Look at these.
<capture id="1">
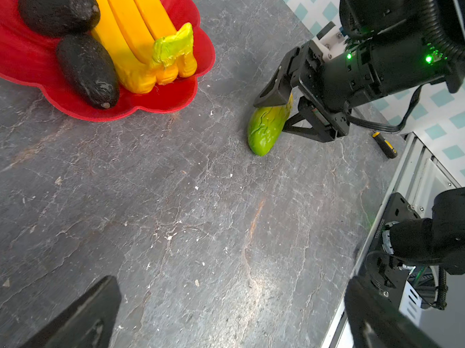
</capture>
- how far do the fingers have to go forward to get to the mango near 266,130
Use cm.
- 25.0 cm
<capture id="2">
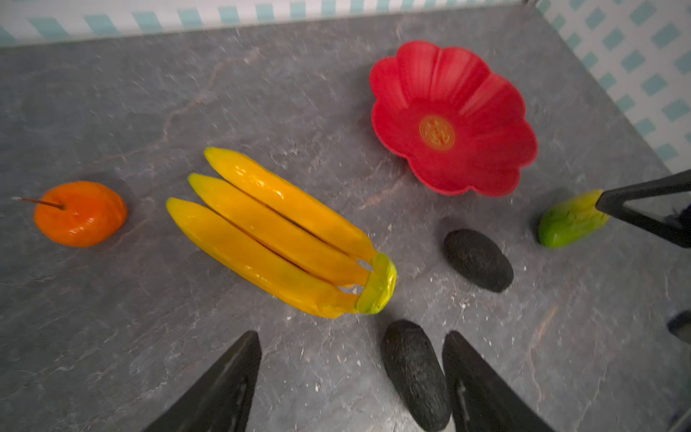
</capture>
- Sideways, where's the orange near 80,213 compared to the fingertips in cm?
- left: 24.7 cm
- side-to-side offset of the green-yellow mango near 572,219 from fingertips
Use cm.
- right: 30.1 cm
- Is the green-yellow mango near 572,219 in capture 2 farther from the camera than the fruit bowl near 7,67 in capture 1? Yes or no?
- yes
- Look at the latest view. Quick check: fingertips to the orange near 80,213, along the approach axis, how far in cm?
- 14.0 cm
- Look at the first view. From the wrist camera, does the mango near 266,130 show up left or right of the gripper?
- right
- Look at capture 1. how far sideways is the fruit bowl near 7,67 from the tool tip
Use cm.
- left: 21.0 cm
